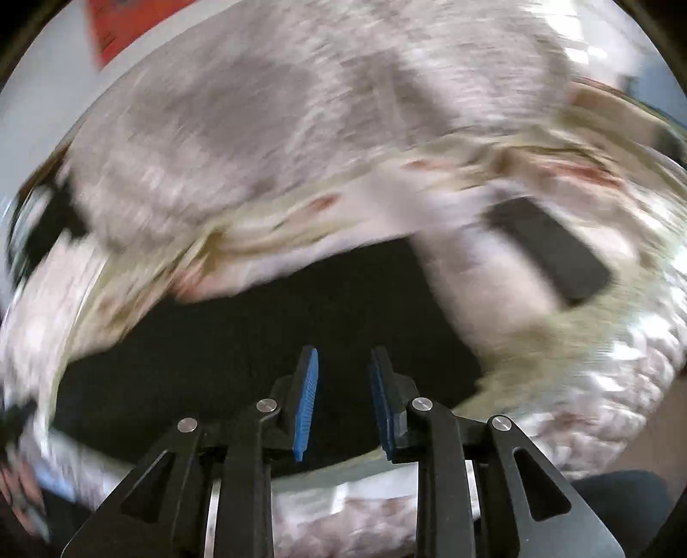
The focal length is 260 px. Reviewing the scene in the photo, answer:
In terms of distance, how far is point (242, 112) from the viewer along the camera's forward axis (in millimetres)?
411

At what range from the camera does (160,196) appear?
1.560 feet

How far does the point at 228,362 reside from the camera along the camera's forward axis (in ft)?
0.710

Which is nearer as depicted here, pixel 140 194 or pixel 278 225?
pixel 278 225

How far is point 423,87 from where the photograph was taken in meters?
0.403

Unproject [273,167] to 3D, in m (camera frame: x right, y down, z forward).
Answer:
(-0.138, -0.243, 0.481)

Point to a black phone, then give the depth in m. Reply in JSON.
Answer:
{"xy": [550, 249], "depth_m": 0.198}

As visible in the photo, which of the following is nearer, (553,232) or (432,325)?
(432,325)

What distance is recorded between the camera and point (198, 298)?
311 mm

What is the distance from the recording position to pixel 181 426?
62 mm

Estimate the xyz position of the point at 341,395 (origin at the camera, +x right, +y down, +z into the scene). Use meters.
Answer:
(0.000, 0.071, 0.164)

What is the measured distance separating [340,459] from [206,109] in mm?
610

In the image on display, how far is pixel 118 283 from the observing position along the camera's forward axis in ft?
1.453

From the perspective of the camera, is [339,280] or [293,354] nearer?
[293,354]

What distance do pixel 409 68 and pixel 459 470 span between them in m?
0.585

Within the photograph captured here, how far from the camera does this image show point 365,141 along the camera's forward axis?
1.617ft

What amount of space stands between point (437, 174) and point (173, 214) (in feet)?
1.812

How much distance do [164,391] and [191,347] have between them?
0.189 ft
